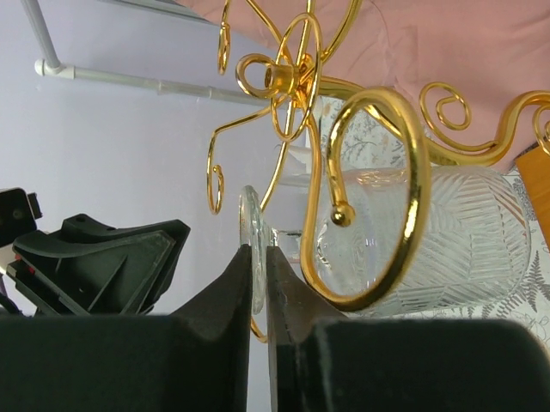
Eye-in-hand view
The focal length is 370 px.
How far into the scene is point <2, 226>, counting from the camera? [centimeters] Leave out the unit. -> 27.7
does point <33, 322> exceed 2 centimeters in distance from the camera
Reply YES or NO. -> YES.
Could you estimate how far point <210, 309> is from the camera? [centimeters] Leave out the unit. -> 8.3
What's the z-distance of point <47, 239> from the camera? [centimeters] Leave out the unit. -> 26.5
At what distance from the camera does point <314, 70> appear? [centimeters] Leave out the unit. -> 15.4
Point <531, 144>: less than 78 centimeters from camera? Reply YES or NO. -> YES.
